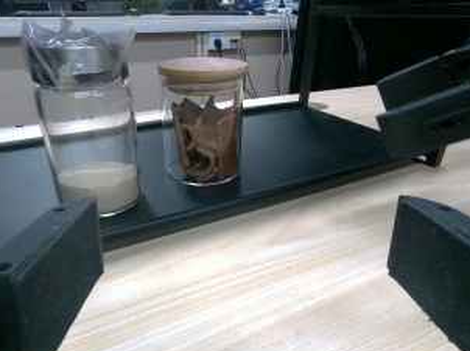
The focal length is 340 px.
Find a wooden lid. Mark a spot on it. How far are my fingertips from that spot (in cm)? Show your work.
Where the fingertips would meet: at (246, 208), depth ≈ 11.4 cm
Wooden lid: at (196, 69), depth ≈ 23.4 cm
Ahead = object depth - fingertip depth = 23.4 - 11.4 = 12.0 cm
Right of the fingertips ≈ -2.4 cm
Down from the fingertips ≈ -8.9 cm
Distance = √(ahead² + right² + down²) = √(12.0² + (-2.4)² + (-8.9)²) = 15.1 cm
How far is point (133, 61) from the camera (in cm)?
154.0
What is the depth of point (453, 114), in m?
0.144
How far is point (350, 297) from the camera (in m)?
0.178
